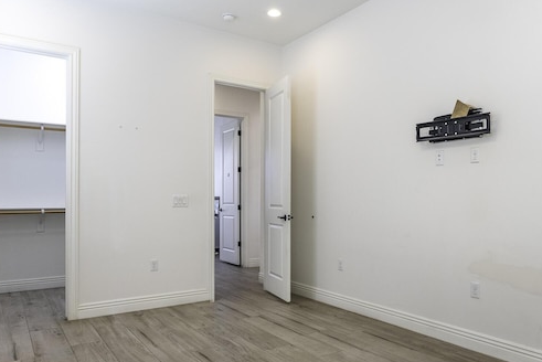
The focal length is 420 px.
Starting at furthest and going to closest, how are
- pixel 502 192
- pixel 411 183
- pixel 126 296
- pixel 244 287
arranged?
1. pixel 244 287
2. pixel 126 296
3. pixel 411 183
4. pixel 502 192

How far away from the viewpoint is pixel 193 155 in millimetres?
4495

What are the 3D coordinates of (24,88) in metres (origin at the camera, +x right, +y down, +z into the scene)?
(-2.76, -1.03, 5.03)

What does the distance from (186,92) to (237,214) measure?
2.63 m

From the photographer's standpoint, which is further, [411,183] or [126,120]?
[126,120]

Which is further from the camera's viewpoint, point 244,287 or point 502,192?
point 244,287

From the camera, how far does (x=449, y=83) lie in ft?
10.3

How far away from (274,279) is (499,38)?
124 inches

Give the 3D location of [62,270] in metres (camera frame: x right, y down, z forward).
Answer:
(-2.50, 1.09, 5.24)

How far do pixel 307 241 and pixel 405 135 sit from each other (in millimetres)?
1729

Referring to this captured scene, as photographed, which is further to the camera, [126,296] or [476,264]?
[126,296]

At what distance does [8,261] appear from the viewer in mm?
4996

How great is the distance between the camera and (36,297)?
4.71m

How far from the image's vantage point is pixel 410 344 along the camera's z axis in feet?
9.87

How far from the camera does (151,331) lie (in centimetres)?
347

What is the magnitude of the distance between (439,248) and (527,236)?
69 cm

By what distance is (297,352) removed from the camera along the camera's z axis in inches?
115

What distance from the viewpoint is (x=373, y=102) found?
384 cm

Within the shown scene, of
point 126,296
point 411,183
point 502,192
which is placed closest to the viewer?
point 502,192

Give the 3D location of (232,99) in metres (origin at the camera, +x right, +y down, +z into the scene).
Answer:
(-0.57, -1.21, 6.45)

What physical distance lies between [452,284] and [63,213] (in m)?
4.42

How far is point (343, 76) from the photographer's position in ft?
13.9

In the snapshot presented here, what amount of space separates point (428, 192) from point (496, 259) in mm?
734
